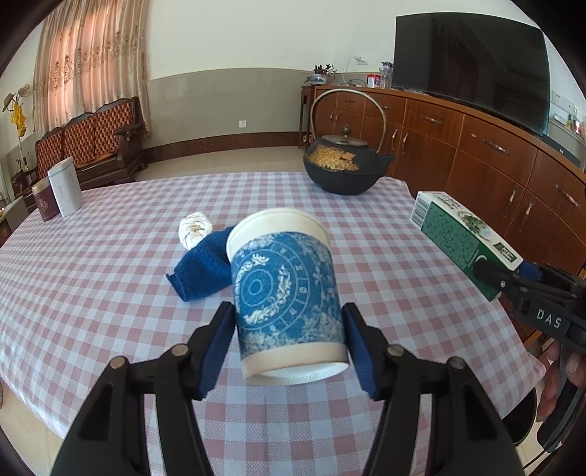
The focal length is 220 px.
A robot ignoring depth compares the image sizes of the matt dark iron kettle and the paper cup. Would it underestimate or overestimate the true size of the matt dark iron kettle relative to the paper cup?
underestimate
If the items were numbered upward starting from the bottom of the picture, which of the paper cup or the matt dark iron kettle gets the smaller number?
the paper cup
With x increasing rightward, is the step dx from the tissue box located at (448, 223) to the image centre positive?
no
